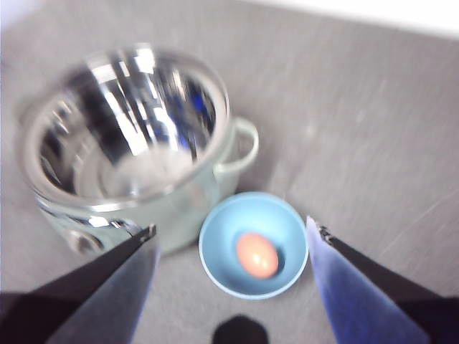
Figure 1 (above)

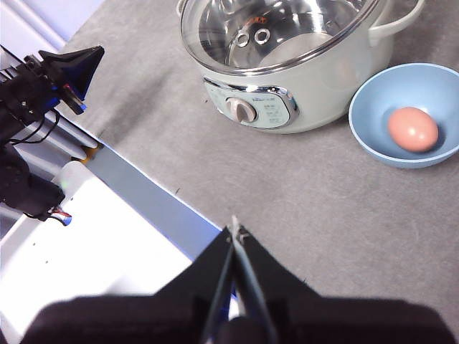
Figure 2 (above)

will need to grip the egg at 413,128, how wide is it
5.8 centimeters
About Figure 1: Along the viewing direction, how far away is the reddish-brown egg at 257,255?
36.3 centimeters
